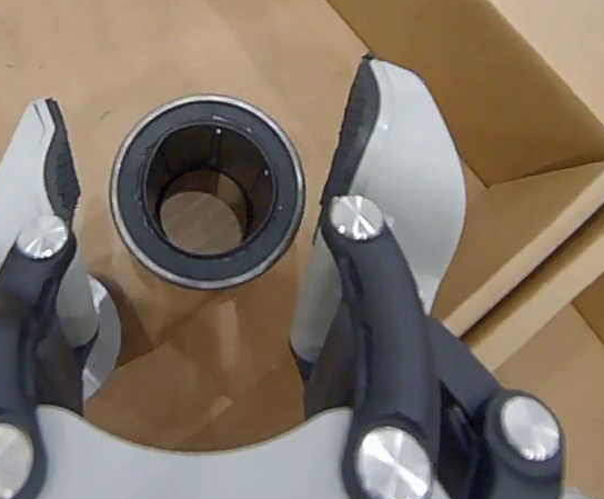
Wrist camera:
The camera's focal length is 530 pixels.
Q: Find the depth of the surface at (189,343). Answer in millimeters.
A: 202 millimeters
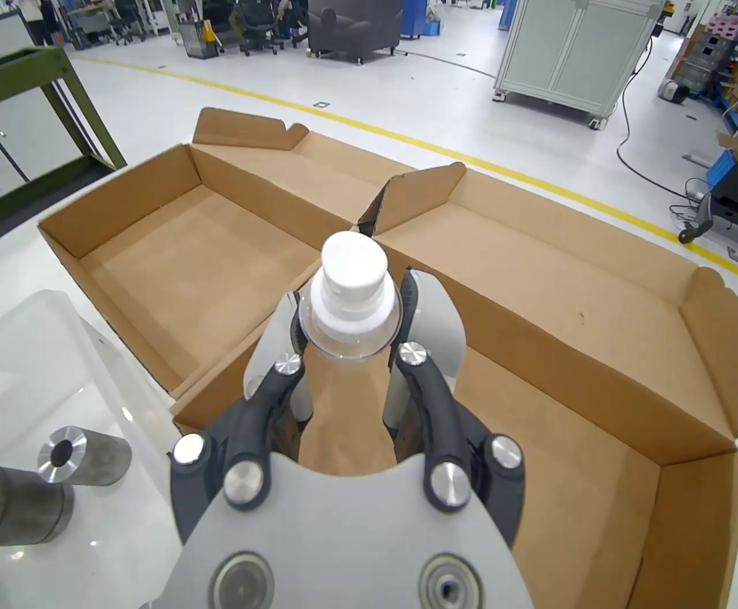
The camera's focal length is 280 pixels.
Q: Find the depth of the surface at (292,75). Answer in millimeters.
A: 2877 millimeters
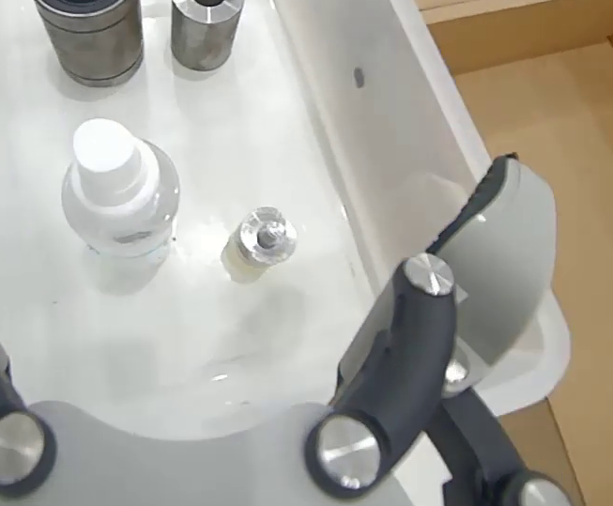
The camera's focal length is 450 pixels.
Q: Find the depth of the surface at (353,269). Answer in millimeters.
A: 258 millimeters
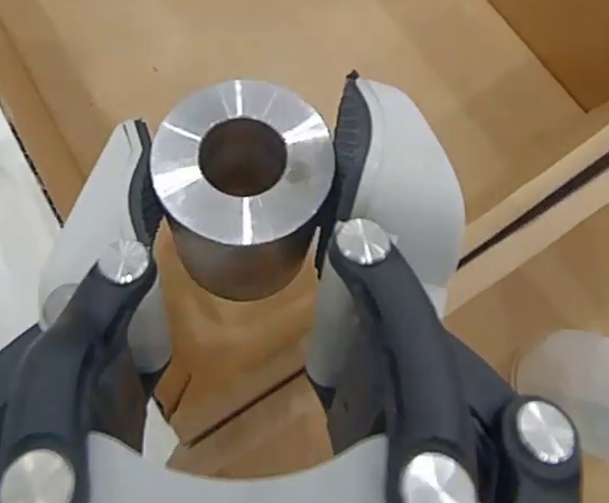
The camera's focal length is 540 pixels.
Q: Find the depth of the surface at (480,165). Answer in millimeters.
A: 230 millimeters
